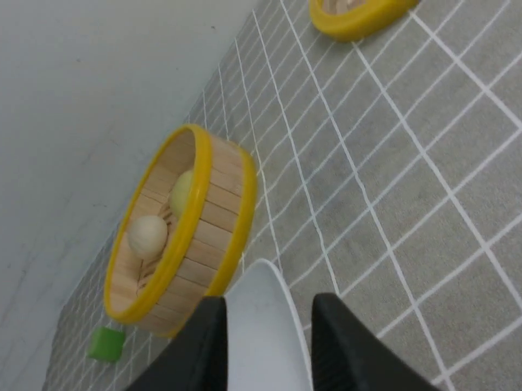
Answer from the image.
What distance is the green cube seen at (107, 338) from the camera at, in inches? around 25.4 inches
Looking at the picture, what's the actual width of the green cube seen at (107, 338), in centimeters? around 4.2 centimeters
